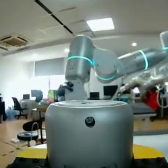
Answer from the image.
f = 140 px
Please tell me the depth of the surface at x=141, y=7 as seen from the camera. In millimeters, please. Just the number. 2398
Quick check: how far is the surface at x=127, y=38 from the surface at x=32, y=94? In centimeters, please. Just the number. 409.0
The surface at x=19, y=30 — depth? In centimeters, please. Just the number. 330.1
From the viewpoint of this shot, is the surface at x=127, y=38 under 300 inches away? yes
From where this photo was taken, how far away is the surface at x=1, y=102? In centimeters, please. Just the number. 454.9
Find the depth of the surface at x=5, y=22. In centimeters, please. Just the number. 272.8
